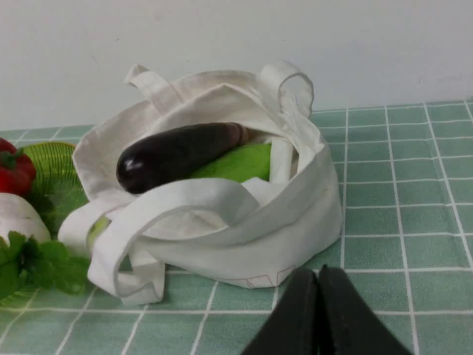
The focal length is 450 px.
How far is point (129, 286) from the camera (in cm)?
30.4
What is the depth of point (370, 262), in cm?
36.8
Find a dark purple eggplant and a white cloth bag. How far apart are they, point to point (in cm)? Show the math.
Dark purple eggplant: pixel (176, 153), depth ≈ 37.1 cm
White cloth bag: pixel (274, 227), depth ≈ 31.4 cm
Gap in the image plane ≈ 10.0 cm
Depth gap = 37.1 - 31.4 = 5.7 cm
Total distance = sqrt(gap in the image plane^2 + depth gap^2) = sqrt(10.0^2 + 5.7^2) = 11.5 cm
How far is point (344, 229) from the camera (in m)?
0.403
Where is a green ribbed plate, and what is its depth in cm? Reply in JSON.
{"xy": [52, 162], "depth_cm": 47.5}
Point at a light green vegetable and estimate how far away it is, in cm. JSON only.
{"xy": [239, 162], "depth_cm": 42.6}
